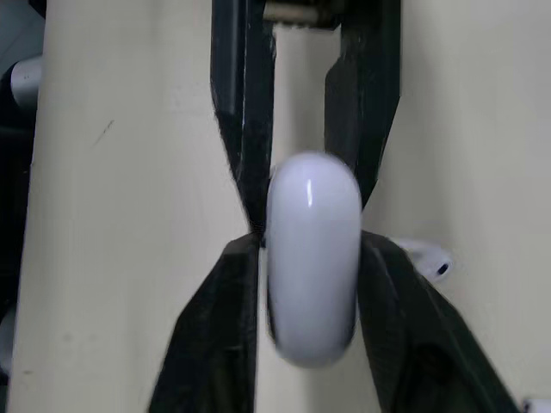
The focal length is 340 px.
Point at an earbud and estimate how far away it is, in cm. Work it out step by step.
Pixel: (314, 202)
Opposite edges: (309, 366), (315, 153)
Apparent size = sqrt((315 - 309)**2 + (366 - 153)**2) = 213 px
Real size ~ 4.9 cm
Distance = focal length * real size / apparent size = 340 * 4.9 / 213 = 7.8 cm
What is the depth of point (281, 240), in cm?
7.3
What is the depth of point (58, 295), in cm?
16.0
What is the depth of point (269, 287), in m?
0.077
